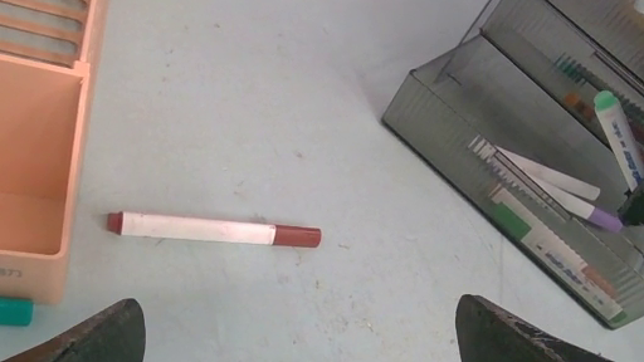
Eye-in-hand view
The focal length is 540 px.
The horizontal direction the green-ended marker @ x=606, y=104 must move in the image to reach the red marker @ x=130, y=224 is left.
The red marker @ x=130, y=224 is the target; the vertical direction the green-ended marker @ x=606, y=104 needs to travel in the image is down.
